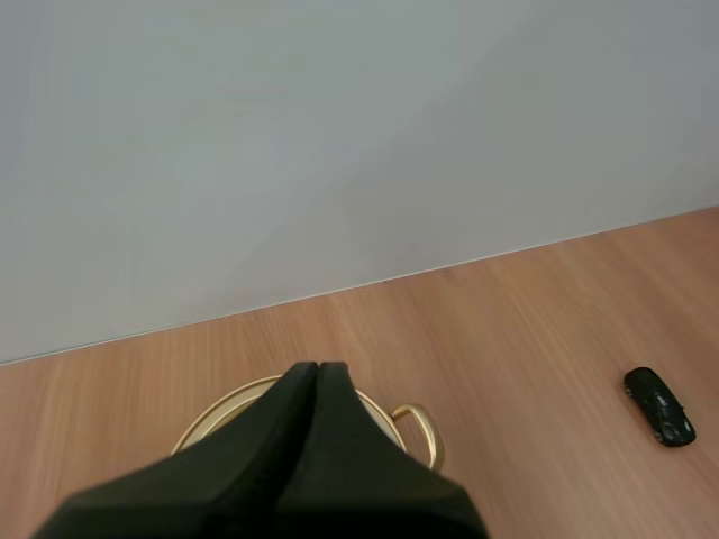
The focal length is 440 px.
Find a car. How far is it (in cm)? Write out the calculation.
Location: (660, 408)
Opposite edges: (645, 417), (674, 397)
Size in pixels = sqrt((674 - 645)^2 + (417 - 397)^2) = 35 px
Actual size: about 2.9 cm
Distance = focal length * actual size / size in pixels = 440 * 2.9 / 35 = 36.5 cm
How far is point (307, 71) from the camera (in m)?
0.287
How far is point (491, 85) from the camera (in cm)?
33.3
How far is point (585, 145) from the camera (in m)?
0.408
